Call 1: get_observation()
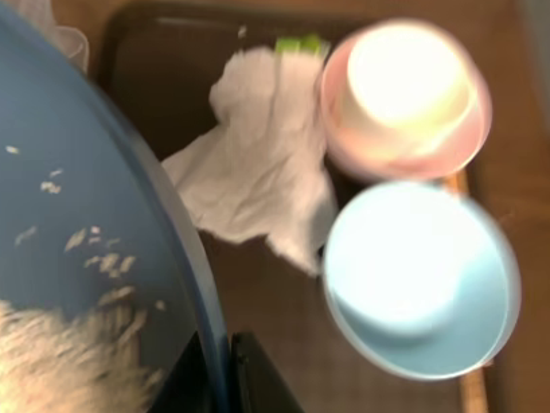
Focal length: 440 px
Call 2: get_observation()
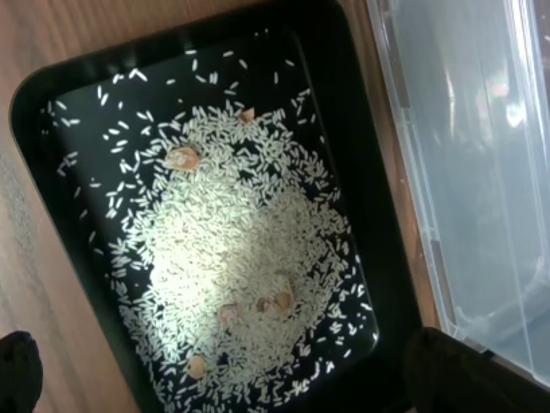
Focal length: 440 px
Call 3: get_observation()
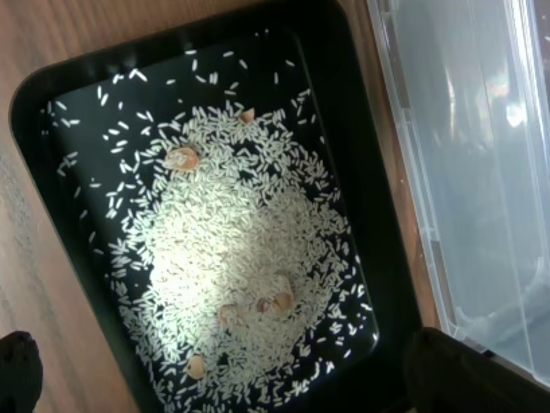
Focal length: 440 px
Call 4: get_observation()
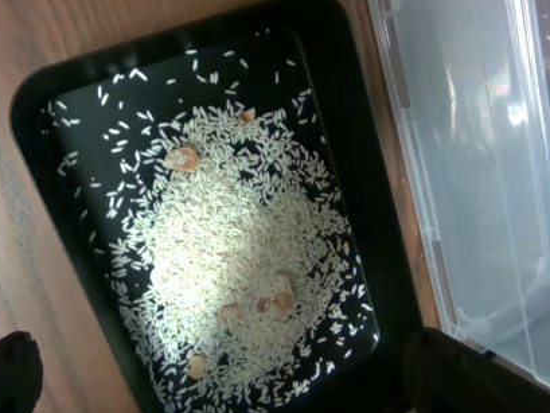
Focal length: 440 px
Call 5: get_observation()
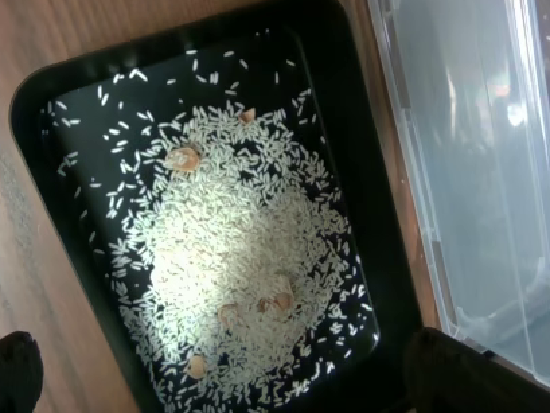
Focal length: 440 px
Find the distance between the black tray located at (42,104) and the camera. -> 0.215 metres.
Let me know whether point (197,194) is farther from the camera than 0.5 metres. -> No.
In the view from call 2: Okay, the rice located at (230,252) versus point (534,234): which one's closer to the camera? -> The rice located at (230,252).
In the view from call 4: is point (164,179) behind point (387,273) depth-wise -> No.
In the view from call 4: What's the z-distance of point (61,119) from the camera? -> 0.226 metres.
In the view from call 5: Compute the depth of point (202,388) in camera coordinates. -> 0.288 metres.
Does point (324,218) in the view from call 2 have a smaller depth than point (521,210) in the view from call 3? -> Yes.
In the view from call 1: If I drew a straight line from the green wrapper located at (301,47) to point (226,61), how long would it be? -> 0.074 metres.
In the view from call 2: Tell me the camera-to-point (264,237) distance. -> 0.291 metres.
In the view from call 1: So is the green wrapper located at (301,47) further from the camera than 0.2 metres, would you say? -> Yes.
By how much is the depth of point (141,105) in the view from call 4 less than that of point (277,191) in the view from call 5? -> 0.047 metres.
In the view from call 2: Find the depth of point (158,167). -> 0.253 metres.
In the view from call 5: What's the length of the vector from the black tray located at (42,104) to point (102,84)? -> 0.035 metres.
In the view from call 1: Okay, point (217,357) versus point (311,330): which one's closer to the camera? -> Point (217,357).
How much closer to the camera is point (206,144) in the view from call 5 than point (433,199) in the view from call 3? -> 0.087 metres.
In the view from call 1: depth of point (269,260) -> 0.313 metres.
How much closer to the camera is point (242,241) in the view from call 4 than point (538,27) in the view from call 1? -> 0.127 metres.
